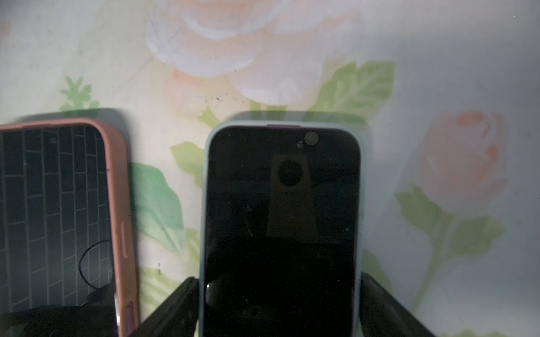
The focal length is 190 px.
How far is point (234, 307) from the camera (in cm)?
8.7
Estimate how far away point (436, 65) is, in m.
0.093
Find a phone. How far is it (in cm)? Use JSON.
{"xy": [280, 281], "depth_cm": 8.6}
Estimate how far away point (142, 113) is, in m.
0.103
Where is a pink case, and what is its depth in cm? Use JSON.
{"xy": [113, 139], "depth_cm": 9.5}
